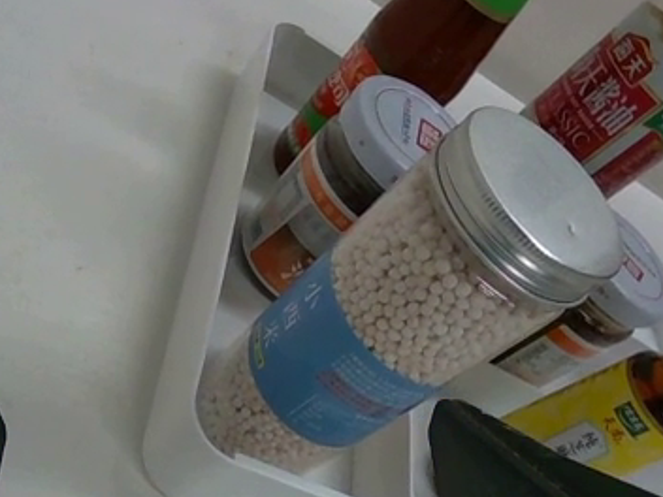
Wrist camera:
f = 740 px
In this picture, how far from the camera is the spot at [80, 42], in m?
about 0.37 m
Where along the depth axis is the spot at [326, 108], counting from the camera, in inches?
about 15 in
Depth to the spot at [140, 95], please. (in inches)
about 15 in
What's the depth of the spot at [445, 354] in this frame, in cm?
about 21 cm
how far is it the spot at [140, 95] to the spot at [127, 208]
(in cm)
about 8 cm
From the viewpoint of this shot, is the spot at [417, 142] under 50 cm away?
yes
